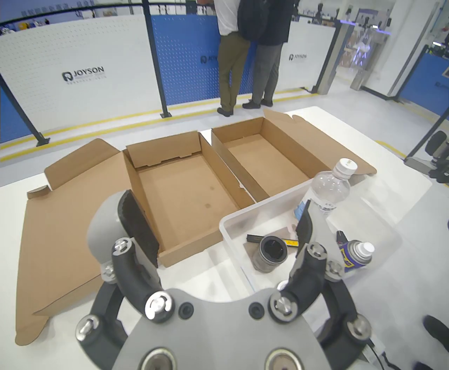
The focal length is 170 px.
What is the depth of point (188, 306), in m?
0.062
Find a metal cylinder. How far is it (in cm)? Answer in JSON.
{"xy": [270, 253], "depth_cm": 30.4}
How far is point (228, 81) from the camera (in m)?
2.137
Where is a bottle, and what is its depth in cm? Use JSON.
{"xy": [329, 188], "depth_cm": 29.4}
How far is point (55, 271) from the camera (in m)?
0.283
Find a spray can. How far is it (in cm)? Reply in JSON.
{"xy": [357, 253], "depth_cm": 26.1}
